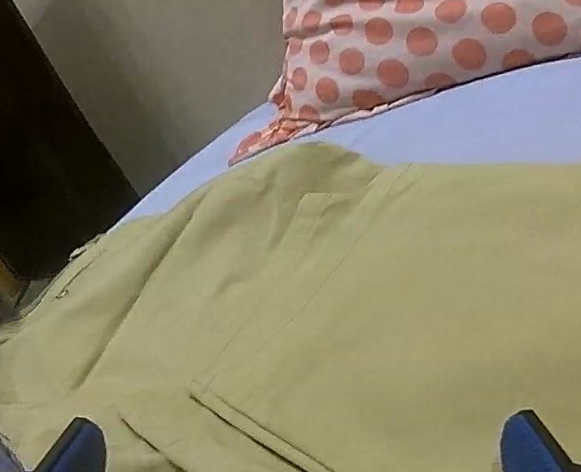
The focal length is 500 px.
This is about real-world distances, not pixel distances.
Euclidean distance the spot at pixel <536, 333> to the spot at pixel <575, 391>: 3 cm
measured depth of the spot at pixel <56, 223>: 124 cm
the spot at pixel <395, 266> camera range: 24 cm
measured depth of the spot at pixel <536, 333>: 16 cm
depth order the spot at pixel <346, 281> vs the spot at pixel <404, 404> - farther: the spot at pixel <346, 281>
the spot at pixel <575, 391> depth value: 13 cm
the spot at pixel <517, 267> depth (from camera): 19 cm
true distance the spot at pixel <56, 223> to the spot at pixel <517, 267>: 127 cm
